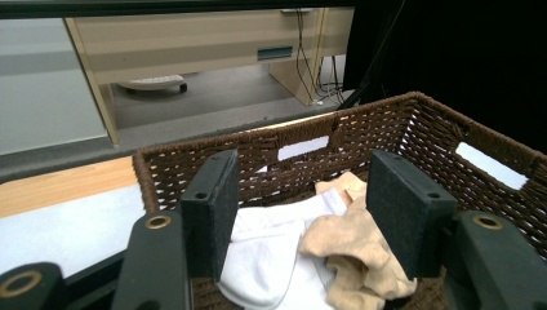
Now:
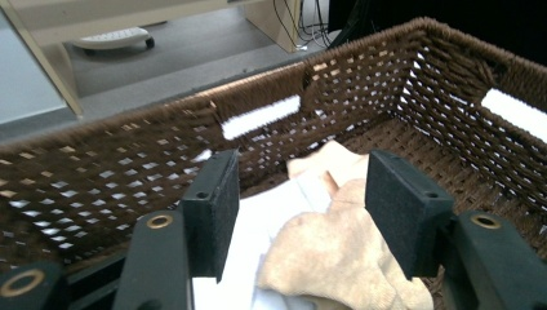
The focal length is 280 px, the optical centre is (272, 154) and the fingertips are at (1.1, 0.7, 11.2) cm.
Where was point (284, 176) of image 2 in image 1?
[312, 193]
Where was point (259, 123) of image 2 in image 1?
[301, 151]
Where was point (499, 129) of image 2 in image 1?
[468, 170]
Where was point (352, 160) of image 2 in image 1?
[363, 186]
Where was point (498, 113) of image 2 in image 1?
[467, 158]
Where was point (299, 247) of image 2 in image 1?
[327, 231]
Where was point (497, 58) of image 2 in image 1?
[463, 121]
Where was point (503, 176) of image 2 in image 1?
[474, 205]
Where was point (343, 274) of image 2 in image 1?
[356, 244]
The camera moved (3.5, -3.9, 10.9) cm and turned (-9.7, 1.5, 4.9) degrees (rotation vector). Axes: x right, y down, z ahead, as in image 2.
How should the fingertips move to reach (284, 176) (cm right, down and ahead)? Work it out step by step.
Match in image 1: (312, 193)
Lens distortion: small
Without the rotation = (312, 193) rotated by (9.7, -1.5, -4.9) degrees = (305, 142)
Parallax in y = 142 - 176 = -34 px
Pixels from centre = 142 - 154 = -12 px
Depth = (focal length × move down - pixels from centre × move ahead) / parallax = (280 × (-3.9) - (-12) × 10.9) / (-34) = (-1092 - (-130.8)) / (-34) = -961.2 / (-34) = 28.3 cm
Right of the camera = (x - centre x) × depth / focal length = (284 - 272) × 28.3 / 280 = 1.2 cm
Down from the camera = (y - centre y) × depth / focal length = (176 - 154) × 28.3 / 280 = 2.2 cm
From the fingertips = (right, down, depth) - fingertips = (1.2, 2.2, 28.3) - (1.1, 0.7, 11.2) = (0.1, 1.5, 17.1) cm
Would the fingertips close on that exact spot? no
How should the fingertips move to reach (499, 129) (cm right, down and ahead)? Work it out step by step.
Match in image 1: (468, 170)
Lens distortion: small
Without the rotation = (468, 170) rotated by (9.7, -1.5, -4.9) degrees = (458, 106)
Parallax in x = 458 - 499 = -41 px
Pixels from centre = 458 - 272 = 186 px
Depth = (focal length × move right - pixels from centre × move ahead) / parallax = (280 × 3.5 - 186 × 10.9) / (-41) = (980 - 2027.4) / (-41) = -1047.4 / (-41) = 25.5 cm
Right of the camera ≈ 20.9 cm
Down from the camera ≈ -2.3 cm
From the fingertips = (right, down, depth) - fingertips = (20.9, -2.3, 25.5) - (1.1, 0.7, 11.2) = (19.8, -3.0, 14.3) cm
Would the fingertips close on that exact spot? no
